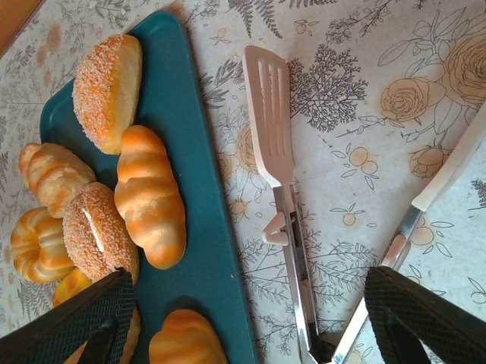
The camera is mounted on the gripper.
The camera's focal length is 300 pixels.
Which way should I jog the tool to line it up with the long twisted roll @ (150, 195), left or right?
left
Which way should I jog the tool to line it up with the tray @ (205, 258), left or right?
left
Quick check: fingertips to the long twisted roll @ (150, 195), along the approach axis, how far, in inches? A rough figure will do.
~6 inches
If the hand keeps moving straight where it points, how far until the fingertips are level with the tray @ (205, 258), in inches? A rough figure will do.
~5 inches
